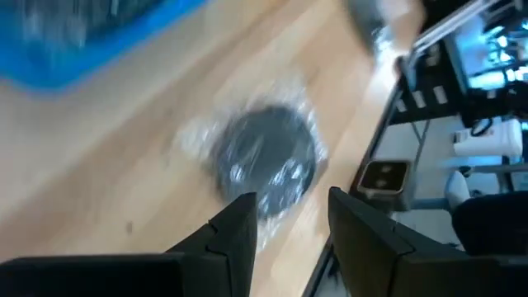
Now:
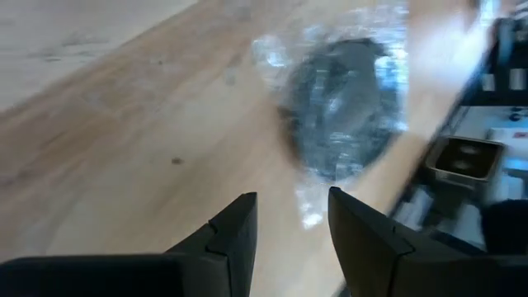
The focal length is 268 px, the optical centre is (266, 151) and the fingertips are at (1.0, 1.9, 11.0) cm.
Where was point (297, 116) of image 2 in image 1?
[221, 172]
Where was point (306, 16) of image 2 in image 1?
[221, 100]
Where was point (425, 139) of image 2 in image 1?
[355, 165]
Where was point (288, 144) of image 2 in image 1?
[220, 195]
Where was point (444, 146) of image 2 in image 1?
[366, 169]
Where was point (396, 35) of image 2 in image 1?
[300, 96]
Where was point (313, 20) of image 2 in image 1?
[225, 101]
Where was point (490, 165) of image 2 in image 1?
[402, 179]
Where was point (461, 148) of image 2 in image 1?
[382, 168]
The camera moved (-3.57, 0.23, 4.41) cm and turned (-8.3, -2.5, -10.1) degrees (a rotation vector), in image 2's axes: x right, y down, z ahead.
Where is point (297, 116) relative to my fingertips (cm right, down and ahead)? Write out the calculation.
Match in image 1: (221, 172)
Lens distortion: small
With the camera's turn undone = (221, 172) rotated by (8.3, 2.5, 10.1) degrees = (233, 126)
Shift in x = 233 − 297 = -64 px
Pixels from centre = 233 − 266 = -33 px
Depth = (focal length × move right − pixels from centre × move ahead) / shift = (268 × (-3.57) − (-33) × 4.41) / (-64) = (-956.76 − (-145.53)) / (-64) = -811.23 / (-64) = 12.7 cm
Right of the camera = (x − centre x) × depth / focal length = (297 − 266) × 12.7 / 268 = 1.5 cm
Down from the camera = (y − centre y) × depth / focal length = (116 − 151) × 12.7 / 268 = -1.7 cm
Offset = (right, down, depth) − fingertips = (1.5, -1.7, 12.7) − (1.0, 1.9, 11.0) = (0.5, -3.6, 1.7) cm
Between the fingers? no
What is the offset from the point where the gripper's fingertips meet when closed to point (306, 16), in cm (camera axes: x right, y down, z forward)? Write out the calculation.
Match in image 1: (221, 100)
Lens distortion: small
With the camera's turn undone = (221, 100) rotated by (8.3, 2.5, 10.1) degrees = (245, 52)
Shift in x = 245 − 306 = -61 px
Pixels from centre = 245 − 266 = -21 px
Depth = (focal length × move right − pixels from centre × move ahead) / shift = (268 × (-3.57) − (-21) × 4.41) / (-61) = (-956.76 − (-92.61)) / (-61) = -864.15 / (-61) = 14.2 cm
Right of the camera = (x − centre x) × depth / focal length = (306 − 266) × 14.2 / 268 = 2.1 cm
Down from the camera = (y − centre y) × depth / focal length = (16 − 151) × 14.2 / 268 = -7.2 cm
Offset = (right, down, depth) − fingertips = (2.1, -7.2, 14.2) − (1.0, 1.9, 11.0) = (1.1, -9.1, 3.2) cm
Between the fingers? no
